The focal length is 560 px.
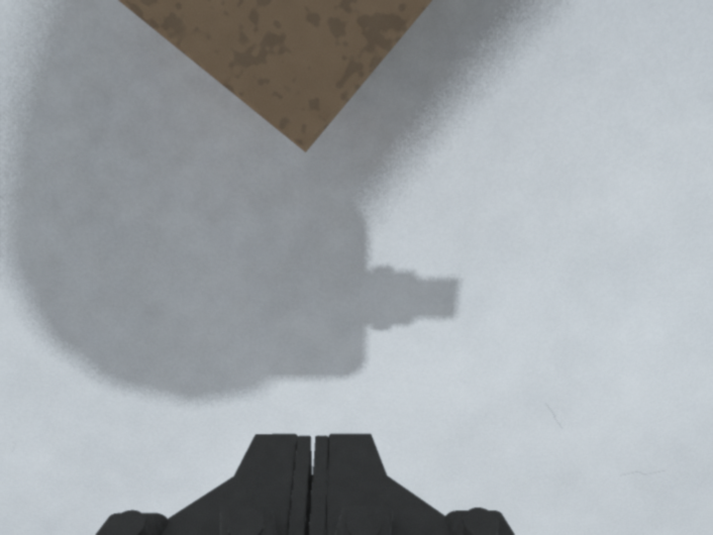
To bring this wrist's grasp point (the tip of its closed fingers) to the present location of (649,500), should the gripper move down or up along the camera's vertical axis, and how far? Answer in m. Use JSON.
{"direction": "down", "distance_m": 0.040}

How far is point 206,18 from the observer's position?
0.252 ft

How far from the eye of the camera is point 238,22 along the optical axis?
0.253 ft

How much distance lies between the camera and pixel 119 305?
0.446ft

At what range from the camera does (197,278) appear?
0.436 ft

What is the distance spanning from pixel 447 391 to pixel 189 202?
0.082 meters

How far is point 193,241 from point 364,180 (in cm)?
4.2

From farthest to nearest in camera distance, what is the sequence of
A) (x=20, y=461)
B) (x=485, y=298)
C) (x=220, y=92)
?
(x=20, y=461)
(x=485, y=298)
(x=220, y=92)

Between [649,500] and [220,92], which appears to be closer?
[220,92]

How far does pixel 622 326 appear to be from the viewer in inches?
5.53

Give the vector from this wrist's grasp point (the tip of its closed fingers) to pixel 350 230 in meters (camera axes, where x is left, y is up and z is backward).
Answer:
(-0.006, 0.040, -0.035)

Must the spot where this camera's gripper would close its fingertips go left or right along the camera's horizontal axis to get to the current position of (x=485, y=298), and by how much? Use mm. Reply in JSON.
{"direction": "right", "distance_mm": 38}

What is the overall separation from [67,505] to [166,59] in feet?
0.446

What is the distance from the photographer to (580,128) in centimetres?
11.7

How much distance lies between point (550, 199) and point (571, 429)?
7.0 cm

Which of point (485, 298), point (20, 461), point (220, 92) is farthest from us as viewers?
point (20, 461)

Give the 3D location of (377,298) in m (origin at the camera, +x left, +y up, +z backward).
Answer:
(-0.005, -0.008, -0.136)

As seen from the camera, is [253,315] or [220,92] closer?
[220,92]

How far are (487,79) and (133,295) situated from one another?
0.094 m

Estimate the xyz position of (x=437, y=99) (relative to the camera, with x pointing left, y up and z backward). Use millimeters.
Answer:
(-16, 34, -114)

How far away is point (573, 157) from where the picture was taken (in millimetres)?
120

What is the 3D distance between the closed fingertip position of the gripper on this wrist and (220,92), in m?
0.073

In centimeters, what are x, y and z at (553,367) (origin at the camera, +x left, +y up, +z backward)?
(-5.1, -2.6, -14.6)

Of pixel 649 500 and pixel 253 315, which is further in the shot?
pixel 649 500

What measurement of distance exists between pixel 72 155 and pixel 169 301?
0.039 metres

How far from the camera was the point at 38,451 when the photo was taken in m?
0.158

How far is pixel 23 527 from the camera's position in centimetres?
17.3
